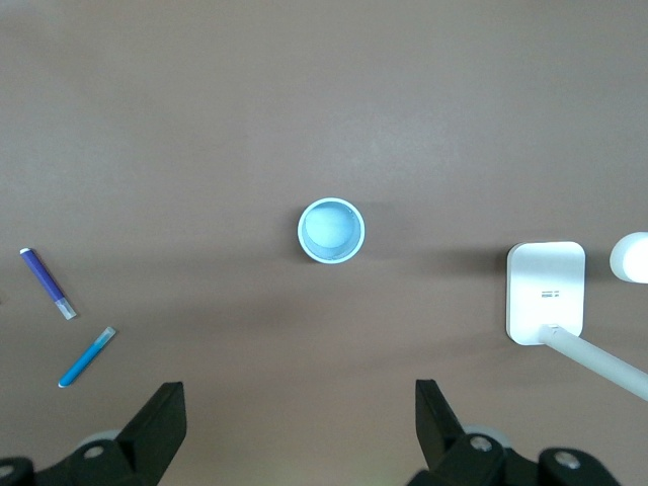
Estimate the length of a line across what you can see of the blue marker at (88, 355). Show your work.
Real span ≈ 13.5 cm
Edges: (60, 387), (112, 329)
Span in the image = √((112 − 60)² + (387 − 329)²) = 78 px
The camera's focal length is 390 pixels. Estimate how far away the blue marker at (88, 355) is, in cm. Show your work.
Distance from the camera = focal length × real span ÷ span in the image = 390 × 13.5 ÷ 78 = 67.5 cm
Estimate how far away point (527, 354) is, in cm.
65.3
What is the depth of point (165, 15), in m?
0.582
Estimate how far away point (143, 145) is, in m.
0.607
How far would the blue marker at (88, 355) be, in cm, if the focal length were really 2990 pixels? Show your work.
Distance from the camera = focal length × real span ÷ span in the image = 2990 × 13.5 ÷ 78 = 517.5 cm
